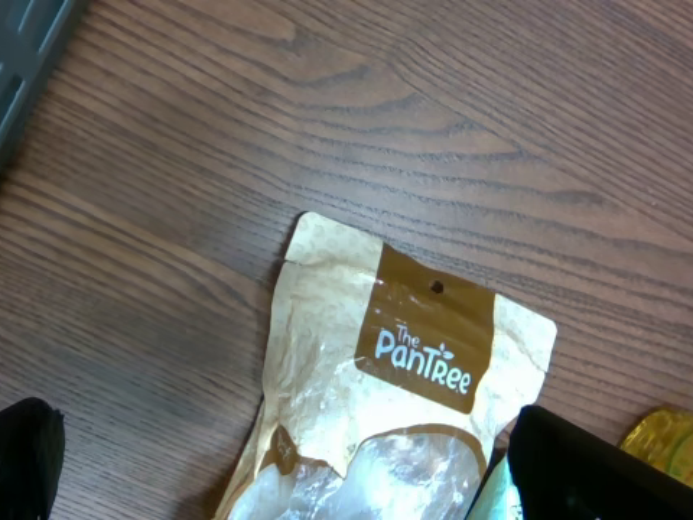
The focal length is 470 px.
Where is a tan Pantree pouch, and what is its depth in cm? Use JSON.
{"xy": [409, 354], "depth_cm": 21.4}
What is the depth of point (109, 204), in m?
0.227
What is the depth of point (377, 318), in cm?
21.4
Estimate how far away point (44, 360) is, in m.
0.230
